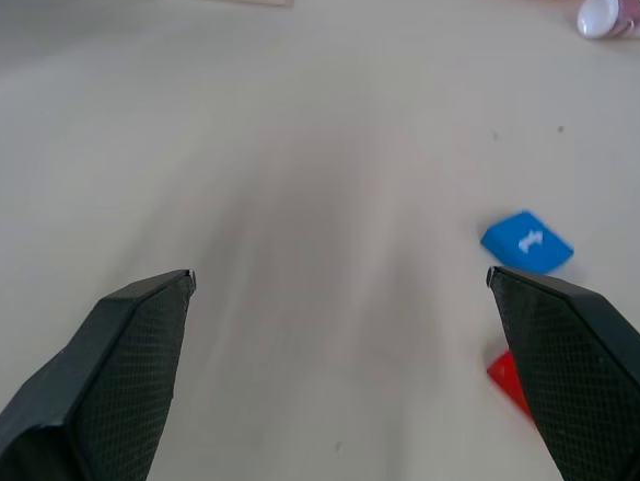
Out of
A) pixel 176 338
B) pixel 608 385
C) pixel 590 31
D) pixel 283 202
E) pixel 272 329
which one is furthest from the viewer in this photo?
pixel 590 31

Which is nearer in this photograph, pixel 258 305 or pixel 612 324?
pixel 612 324

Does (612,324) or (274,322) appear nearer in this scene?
(612,324)

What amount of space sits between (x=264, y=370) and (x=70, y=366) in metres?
0.10

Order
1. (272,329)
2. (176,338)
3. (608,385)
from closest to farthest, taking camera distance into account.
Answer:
(608,385)
(176,338)
(272,329)

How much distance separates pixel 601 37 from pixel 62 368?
509 millimetres

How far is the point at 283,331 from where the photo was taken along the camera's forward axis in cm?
16.6

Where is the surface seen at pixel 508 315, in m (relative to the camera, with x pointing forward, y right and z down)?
(0.095, 0.042, 0.017)

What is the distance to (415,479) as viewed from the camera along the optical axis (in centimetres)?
13.5

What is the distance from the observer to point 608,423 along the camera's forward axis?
0.203 ft

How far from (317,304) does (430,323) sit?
0.153 ft

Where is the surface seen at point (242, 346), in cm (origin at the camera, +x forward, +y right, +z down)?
(15.9, -2.9, 3.9)

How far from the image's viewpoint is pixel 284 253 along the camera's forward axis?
0.19 meters

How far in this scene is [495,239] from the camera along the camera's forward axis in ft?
0.67

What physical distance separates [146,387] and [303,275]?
11.6 centimetres

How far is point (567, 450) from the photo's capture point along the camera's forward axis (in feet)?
0.23

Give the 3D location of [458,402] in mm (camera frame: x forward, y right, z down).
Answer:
(152, 50, 58)

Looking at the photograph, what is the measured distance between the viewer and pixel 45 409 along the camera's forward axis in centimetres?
5.5

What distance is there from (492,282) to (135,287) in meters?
0.08

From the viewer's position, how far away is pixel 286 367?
155 mm

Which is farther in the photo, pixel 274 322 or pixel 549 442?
pixel 274 322

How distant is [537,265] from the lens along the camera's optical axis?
0.20m
